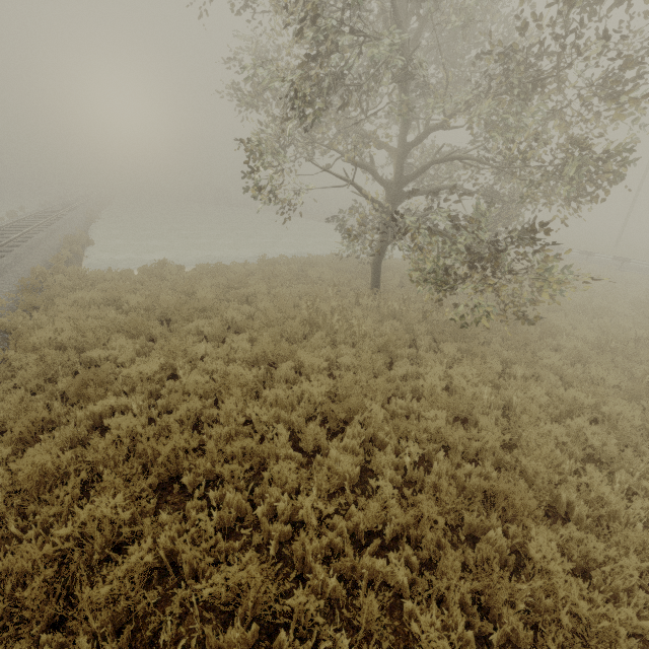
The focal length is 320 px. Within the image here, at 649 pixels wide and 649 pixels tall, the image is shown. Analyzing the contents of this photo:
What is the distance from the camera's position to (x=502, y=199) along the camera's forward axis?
36.7 ft

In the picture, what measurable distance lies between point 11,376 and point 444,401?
8.65 metres

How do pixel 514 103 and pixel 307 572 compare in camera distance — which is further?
pixel 514 103

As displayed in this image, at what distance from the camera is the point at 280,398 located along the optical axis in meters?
5.95

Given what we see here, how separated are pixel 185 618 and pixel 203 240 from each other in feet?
89.4

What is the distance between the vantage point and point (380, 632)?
10.1 feet

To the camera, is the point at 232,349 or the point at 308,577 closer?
the point at 308,577

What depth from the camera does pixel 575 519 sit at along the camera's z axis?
14.4 feet

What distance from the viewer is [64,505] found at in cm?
373

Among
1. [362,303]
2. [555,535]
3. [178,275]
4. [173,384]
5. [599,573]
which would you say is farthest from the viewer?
[178,275]

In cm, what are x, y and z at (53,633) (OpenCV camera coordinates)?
(-256, 291, 306)

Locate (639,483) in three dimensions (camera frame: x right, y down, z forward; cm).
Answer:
(467, 235, 481)

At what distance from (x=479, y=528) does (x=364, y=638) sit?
191 cm

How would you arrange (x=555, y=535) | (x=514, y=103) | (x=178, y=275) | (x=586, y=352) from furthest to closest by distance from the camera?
(x=178, y=275)
(x=586, y=352)
(x=514, y=103)
(x=555, y=535)

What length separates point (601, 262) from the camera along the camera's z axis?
2355 centimetres

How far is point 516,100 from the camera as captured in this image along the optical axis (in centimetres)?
779

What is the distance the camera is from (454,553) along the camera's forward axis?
12.2 feet

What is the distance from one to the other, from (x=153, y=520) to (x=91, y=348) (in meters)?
5.55

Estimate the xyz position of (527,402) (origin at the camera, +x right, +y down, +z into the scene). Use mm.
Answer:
(4112, 1569, 6562)

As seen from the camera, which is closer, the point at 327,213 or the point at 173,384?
the point at 173,384

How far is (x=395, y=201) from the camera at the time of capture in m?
11.4

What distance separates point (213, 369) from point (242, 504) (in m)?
3.66
